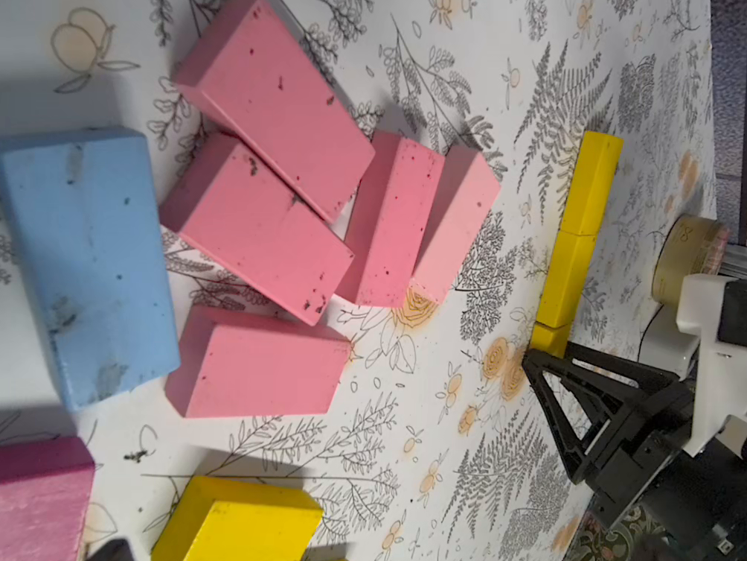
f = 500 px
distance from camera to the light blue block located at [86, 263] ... 11.4 cm
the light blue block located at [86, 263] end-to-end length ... 6.1 cm
